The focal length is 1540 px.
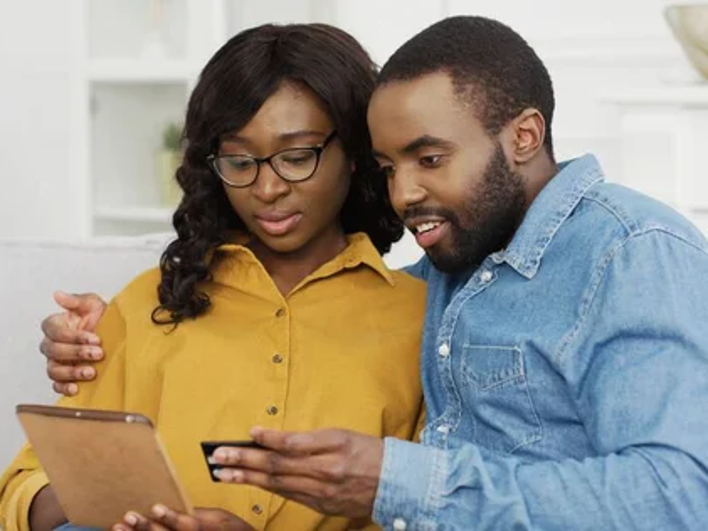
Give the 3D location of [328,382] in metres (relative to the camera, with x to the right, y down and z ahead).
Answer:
(-0.03, 0.14, 1.80)

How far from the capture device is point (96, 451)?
5.05ft

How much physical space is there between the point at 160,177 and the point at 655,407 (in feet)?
10.2

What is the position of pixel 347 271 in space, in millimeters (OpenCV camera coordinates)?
(-8, 7, 1881)

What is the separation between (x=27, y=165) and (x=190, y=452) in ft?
9.25

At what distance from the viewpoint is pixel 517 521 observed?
1435 mm

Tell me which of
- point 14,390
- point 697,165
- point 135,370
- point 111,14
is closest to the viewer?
point 135,370

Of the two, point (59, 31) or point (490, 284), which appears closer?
point (490, 284)

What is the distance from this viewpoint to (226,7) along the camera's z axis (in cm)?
417

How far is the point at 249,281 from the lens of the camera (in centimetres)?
186

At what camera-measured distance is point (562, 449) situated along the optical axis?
1.54m

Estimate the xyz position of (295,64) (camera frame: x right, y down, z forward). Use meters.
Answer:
(-0.07, -0.23, 1.78)

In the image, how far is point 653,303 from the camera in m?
1.43

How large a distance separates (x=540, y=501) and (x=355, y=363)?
0.42 m

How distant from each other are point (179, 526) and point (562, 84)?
7.70 feet

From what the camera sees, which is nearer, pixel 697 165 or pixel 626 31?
pixel 697 165

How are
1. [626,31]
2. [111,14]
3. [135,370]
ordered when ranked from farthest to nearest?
[111,14] > [626,31] > [135,370]

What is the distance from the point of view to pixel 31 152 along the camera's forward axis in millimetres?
4429

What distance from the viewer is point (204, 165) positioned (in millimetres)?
1852

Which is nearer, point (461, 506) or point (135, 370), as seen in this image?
point (461, 506)

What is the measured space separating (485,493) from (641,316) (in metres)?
0.22

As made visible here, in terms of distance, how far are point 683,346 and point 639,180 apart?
166 centimetres

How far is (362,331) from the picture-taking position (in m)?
1.84
